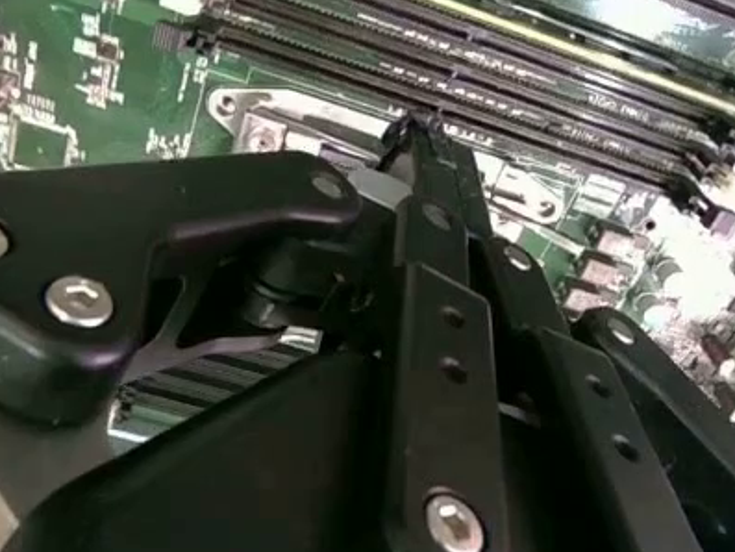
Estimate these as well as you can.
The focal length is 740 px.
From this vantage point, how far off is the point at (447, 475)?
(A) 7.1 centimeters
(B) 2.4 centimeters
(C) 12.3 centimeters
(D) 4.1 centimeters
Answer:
A
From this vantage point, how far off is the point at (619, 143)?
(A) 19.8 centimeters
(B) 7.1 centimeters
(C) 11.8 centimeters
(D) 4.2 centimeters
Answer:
A
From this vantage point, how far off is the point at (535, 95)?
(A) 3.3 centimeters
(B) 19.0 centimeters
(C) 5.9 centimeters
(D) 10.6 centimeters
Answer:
B
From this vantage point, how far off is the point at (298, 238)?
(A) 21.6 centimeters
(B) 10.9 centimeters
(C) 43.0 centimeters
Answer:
B
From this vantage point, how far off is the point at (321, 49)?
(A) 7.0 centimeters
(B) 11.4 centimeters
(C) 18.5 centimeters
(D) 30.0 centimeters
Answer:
C
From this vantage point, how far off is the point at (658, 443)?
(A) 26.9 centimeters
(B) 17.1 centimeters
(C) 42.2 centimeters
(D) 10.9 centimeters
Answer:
D
